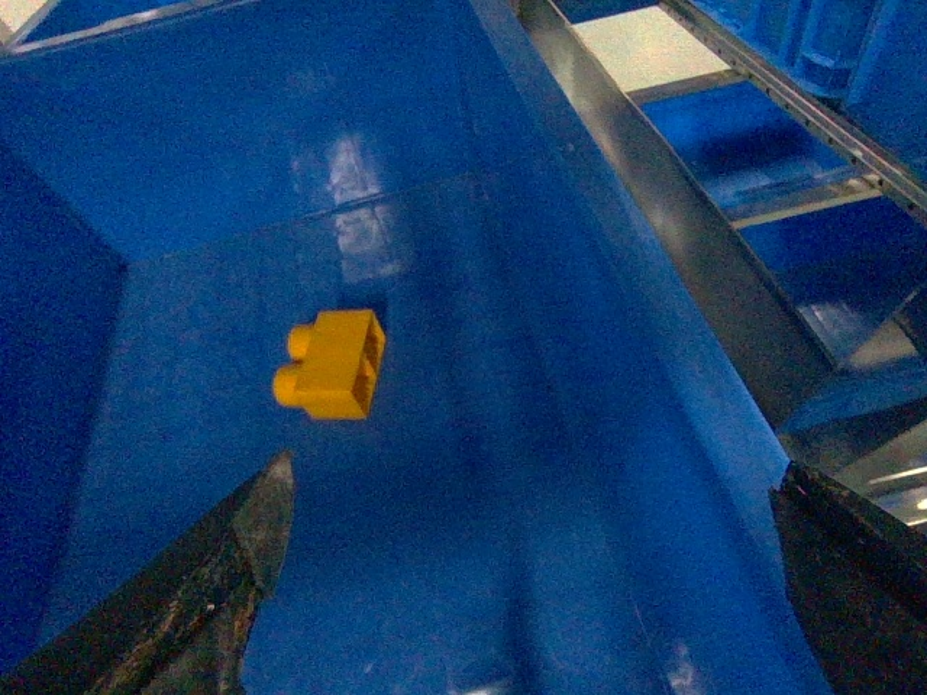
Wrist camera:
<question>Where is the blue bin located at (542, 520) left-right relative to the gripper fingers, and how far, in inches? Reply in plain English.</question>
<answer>1.0 inches to the right, roughly.</answer>
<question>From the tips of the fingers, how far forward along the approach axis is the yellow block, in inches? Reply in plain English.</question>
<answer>Approx. 9.4 inches.</answer>
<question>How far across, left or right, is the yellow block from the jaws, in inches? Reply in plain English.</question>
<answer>My estimate is 3.7 inches to the left.</answer>
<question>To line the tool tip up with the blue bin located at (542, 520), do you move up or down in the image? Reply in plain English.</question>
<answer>Looks like down.</answer>
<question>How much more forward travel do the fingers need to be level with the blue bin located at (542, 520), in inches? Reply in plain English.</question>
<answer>Something like 5.8 inches.</answer>
